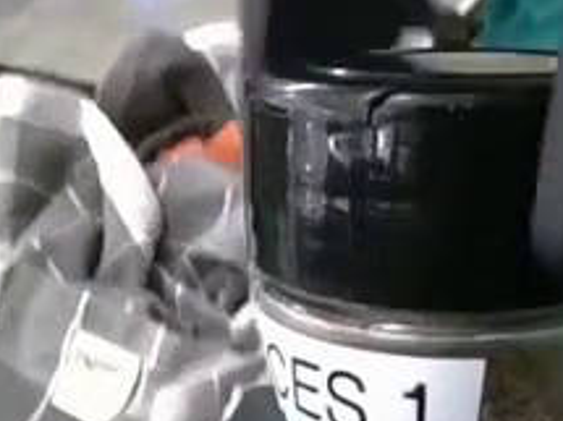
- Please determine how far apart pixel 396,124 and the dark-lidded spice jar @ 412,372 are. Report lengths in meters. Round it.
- Around 0.02 meters
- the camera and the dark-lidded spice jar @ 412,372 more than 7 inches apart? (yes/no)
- No
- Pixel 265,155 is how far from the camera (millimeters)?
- Around 80 millimeters
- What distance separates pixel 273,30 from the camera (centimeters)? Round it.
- Around 10 centimeters
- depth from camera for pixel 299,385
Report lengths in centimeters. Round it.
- Around 8 centimeters
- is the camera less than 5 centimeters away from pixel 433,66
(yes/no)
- No
